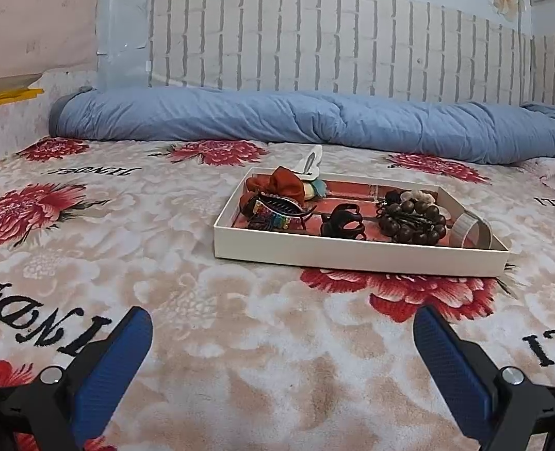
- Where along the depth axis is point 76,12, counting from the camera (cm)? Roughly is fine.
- around 88 cm
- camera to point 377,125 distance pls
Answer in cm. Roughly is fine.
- around 87 cm
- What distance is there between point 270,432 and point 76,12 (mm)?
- around 1464 mm
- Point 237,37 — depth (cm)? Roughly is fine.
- around 116 cm
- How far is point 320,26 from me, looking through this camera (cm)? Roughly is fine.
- around 113 cm
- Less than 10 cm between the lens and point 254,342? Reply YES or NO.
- NO
